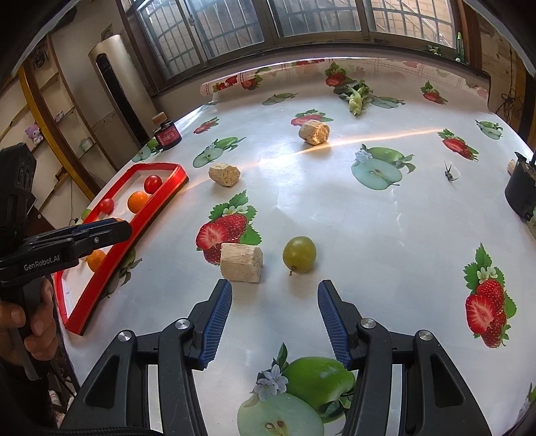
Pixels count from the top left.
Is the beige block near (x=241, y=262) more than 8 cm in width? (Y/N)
N

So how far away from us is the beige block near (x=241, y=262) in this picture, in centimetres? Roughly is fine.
The beige block near (x=241, y=262) sits about 15 cm away.

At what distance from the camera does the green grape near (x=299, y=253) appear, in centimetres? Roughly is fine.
Looks like 15 cm.

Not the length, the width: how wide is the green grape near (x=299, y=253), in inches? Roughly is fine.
I'd estimate 1 in.

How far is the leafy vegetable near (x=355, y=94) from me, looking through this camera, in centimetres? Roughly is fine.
Approximately 31 cm.

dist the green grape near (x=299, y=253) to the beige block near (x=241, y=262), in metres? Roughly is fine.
I'd say 0.04 m.

